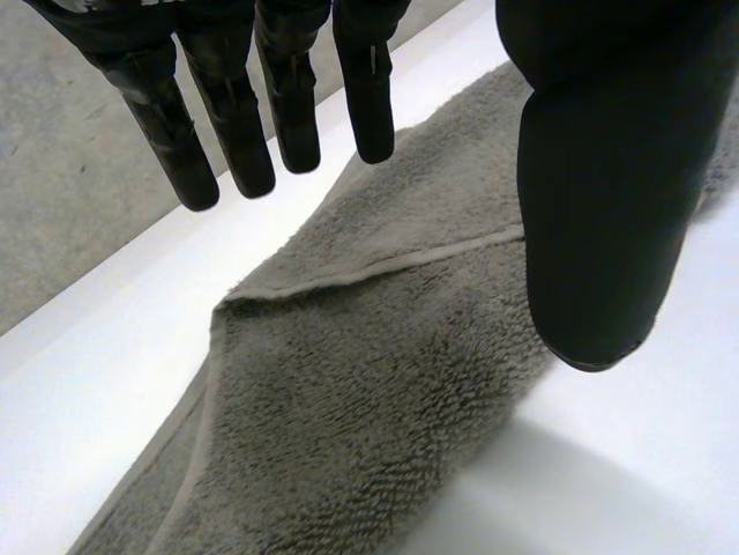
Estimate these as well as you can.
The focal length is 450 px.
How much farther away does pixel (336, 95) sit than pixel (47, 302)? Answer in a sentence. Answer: Depth-wise, pixel (336, 95) exceeds pixel (47, 302) by 0.158m.
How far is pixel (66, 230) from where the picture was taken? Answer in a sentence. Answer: The range from the camera to pixel (66, 230) is 0.545m.
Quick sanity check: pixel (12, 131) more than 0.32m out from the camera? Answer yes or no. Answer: Yes
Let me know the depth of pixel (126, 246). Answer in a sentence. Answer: The camera sees pixel (126, 246) at a depth of 0.578m.
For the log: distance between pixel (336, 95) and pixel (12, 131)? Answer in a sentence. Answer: Pixel (336, 95) and pixel (12, 131) sit about 0.420m from each other.
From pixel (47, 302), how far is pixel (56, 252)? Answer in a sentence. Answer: distance from pixel (47, 302) to pixel (56, 252) is roughly 0.062m
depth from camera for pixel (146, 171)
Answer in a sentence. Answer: From the look of it, pixel (146, 171) is 0.584m from the camera.
